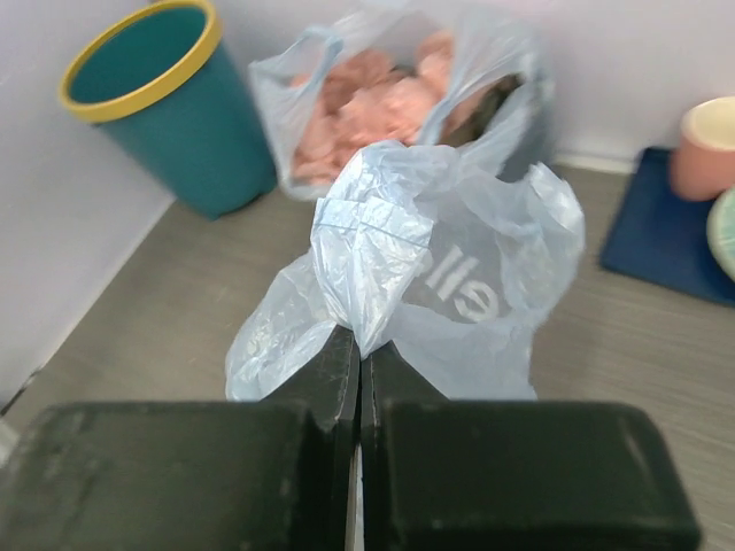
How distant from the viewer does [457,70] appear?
44.9 cm

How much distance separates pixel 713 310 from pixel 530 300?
1.460ft

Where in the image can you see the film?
(448,254)

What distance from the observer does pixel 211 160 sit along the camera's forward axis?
27.22 inches

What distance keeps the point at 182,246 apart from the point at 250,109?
0.273 metres

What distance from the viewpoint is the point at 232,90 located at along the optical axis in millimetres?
660

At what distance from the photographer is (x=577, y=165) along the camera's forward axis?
65.8 centimetres

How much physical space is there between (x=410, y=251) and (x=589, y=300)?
50.8cm

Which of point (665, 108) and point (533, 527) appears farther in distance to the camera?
point (665, 108)

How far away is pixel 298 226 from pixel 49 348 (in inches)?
19.05

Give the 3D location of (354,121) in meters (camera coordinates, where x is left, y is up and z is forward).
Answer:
(0.018, 0.181, 0.529)

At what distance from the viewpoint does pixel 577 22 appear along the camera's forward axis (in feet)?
1.722

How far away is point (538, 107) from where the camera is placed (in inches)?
18.51

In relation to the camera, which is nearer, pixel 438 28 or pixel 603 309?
pixel 603 309

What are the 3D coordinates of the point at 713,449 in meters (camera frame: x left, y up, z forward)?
(-0.336, -0.170, 0.435)

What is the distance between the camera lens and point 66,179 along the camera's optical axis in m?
0.753

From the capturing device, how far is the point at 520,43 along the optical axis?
16.68 inches
